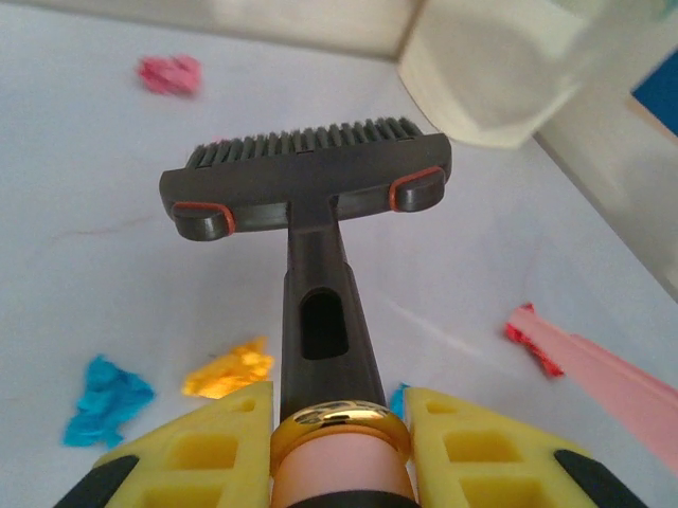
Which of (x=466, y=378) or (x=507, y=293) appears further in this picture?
(x=507, y=293)

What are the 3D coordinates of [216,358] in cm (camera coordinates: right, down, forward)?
(-8.4, 7.1, 28.3)

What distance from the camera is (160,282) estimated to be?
11.79 inches

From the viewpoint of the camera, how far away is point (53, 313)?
10.21 inches

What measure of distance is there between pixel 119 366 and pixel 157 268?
0.077m

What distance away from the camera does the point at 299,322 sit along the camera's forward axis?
0.107 m

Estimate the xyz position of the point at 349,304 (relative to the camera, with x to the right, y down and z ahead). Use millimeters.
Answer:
(3, 14, 111)

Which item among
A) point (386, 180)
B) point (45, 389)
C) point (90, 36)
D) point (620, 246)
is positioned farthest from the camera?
point (620, 246)

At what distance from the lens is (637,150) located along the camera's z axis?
0.643 meters

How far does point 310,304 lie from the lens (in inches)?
4.50

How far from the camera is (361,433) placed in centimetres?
7.7

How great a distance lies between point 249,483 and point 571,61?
1.922 ft

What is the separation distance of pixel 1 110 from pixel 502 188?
1.797 ft

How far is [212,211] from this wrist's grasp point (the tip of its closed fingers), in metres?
0.111

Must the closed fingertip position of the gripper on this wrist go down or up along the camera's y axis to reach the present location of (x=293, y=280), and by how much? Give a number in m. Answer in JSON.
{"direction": "up", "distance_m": 0.027}

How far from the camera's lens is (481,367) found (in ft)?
1.208

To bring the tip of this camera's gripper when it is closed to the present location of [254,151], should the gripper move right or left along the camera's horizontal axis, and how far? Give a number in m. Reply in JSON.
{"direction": "left", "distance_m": 0.047}

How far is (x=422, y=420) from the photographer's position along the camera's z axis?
7.7cm

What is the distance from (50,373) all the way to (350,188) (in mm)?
209

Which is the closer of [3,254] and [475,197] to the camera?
[3,254]

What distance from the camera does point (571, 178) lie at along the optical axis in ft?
2.287

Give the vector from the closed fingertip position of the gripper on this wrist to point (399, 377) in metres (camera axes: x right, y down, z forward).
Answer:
(0.046, 0.063, 0.236)

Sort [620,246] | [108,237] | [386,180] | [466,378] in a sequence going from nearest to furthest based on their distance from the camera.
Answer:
[386,180] → [108,237] → [466,378] → [620,246]

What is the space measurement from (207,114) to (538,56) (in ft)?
1.256

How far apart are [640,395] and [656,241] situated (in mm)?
573

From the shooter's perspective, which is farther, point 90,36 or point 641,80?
point 641,80

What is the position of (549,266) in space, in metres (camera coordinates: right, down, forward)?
(0.254, 0.016, 0.502)
